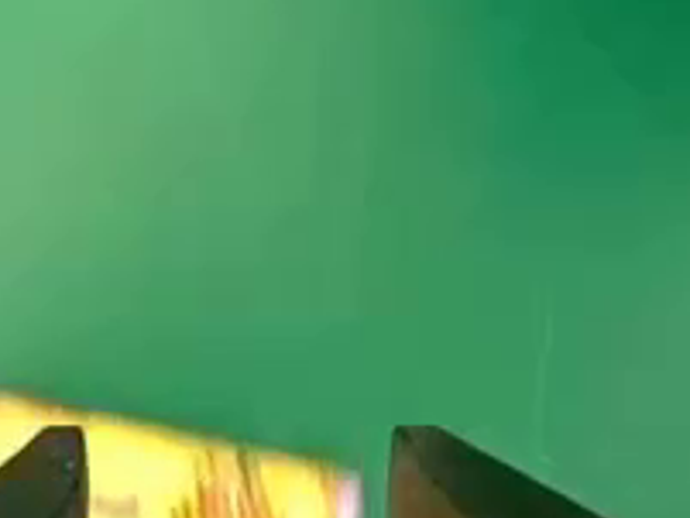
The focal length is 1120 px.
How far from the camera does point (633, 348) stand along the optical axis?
234 millimetres

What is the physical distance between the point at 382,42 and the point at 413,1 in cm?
1.1

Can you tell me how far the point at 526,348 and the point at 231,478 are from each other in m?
0.065

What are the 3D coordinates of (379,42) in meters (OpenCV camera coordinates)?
(0.006, -0.042, 0.226)

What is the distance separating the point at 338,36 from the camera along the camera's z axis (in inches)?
8.81

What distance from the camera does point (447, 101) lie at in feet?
0.751

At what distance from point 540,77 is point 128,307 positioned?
9.5 centimetres

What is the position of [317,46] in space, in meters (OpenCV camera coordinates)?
(-0.006, -0.042, 0.222)

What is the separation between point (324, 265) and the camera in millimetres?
217

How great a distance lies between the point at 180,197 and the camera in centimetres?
21.0

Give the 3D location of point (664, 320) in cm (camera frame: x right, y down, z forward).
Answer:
(6.1, 1.2, 23.7)

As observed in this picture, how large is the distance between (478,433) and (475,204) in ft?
0.146

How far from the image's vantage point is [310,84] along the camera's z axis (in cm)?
22.1

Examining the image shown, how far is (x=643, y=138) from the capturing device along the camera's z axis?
24.1cm

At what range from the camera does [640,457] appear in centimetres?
23.2

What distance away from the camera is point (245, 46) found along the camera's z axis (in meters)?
0.218
